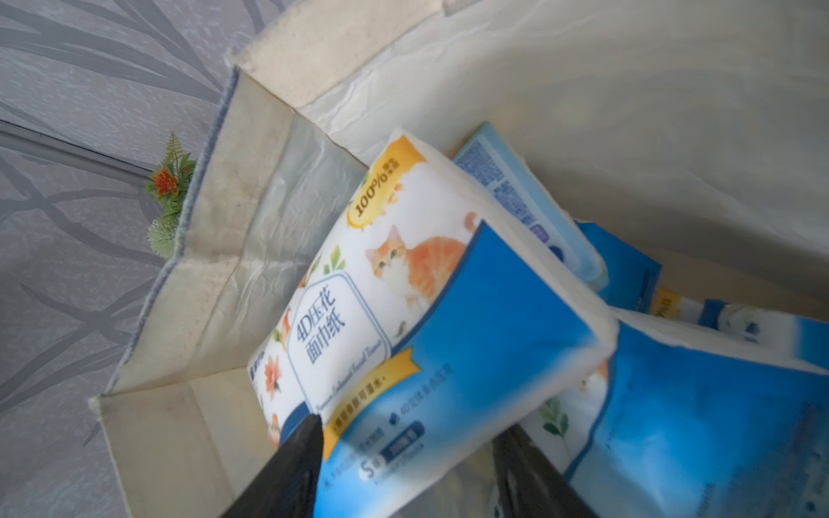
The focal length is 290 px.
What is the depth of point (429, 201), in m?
0.09
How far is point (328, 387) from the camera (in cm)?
10.2
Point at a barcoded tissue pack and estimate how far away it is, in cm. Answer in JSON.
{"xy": [438, 322], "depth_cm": 8.2}
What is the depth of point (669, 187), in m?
0.17
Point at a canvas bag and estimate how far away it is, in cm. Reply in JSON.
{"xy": [657, 106], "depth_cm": 14.1}
